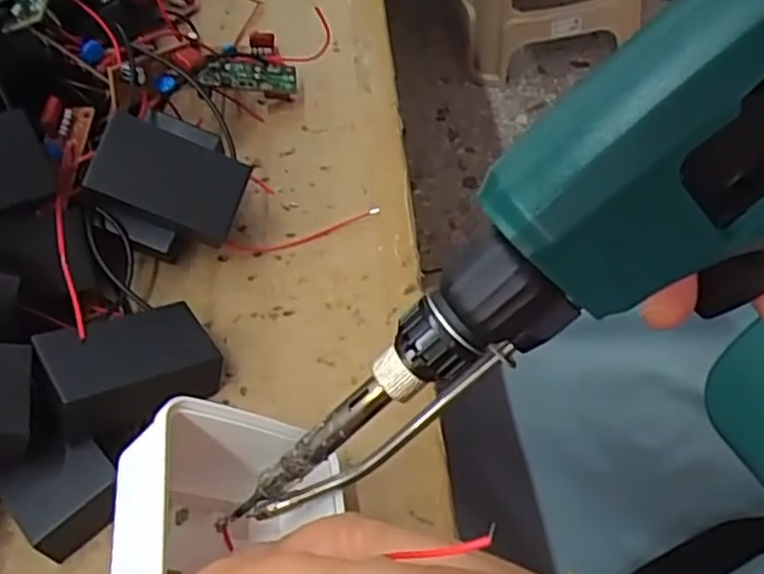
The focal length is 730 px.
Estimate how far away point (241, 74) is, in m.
0.309
